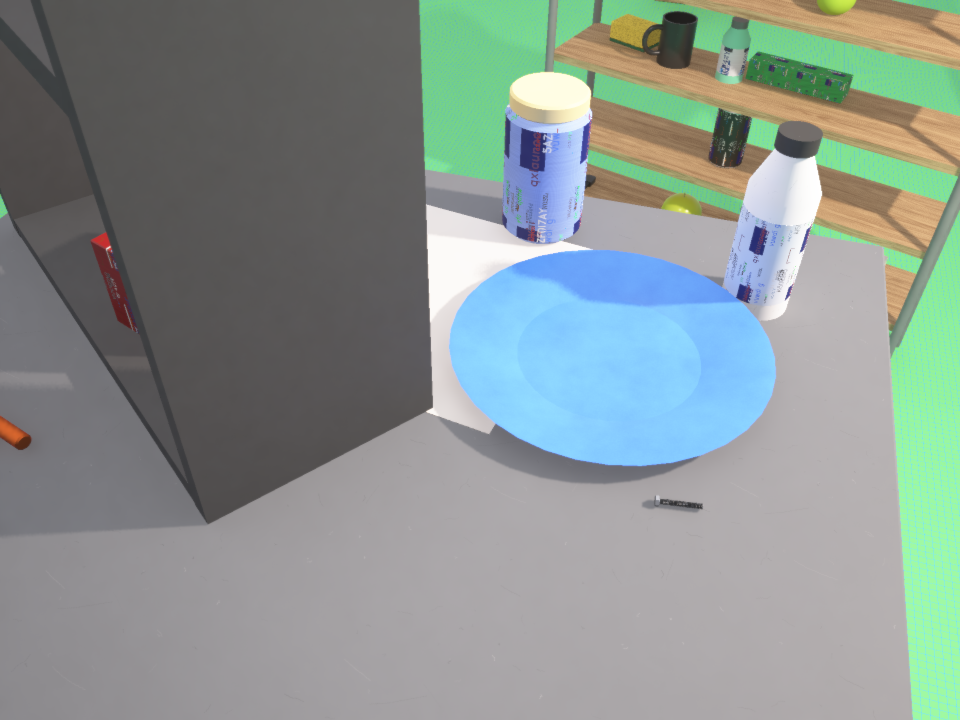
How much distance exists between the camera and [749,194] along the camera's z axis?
640mm

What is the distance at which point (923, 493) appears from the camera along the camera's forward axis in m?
1.575

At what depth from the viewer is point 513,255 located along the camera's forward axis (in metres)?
0.751

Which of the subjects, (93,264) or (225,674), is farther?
(93,264)

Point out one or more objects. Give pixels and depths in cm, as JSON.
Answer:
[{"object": "bottle", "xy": [776, 222], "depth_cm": 63.2}, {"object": "jar", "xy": [545, 157], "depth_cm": 70.1}]

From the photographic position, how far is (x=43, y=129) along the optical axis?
0.725 meters

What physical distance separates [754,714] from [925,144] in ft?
4.282

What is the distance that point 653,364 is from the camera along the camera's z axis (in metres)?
0.645

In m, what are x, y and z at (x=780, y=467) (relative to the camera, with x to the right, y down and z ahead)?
(0.198, 0.071, 0.579)

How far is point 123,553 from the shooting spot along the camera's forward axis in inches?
20.61

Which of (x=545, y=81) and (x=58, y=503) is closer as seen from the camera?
(x=58, y=503)

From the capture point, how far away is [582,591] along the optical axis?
0.508 m

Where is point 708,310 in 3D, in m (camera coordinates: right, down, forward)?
(0.177, -0.038, 0.681)

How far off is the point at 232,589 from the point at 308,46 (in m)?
0.301

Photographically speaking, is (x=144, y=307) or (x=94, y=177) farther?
(x=144, y=307)

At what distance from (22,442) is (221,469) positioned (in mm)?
159

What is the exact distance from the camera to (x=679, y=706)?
0.458 metres

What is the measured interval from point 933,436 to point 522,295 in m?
1.303
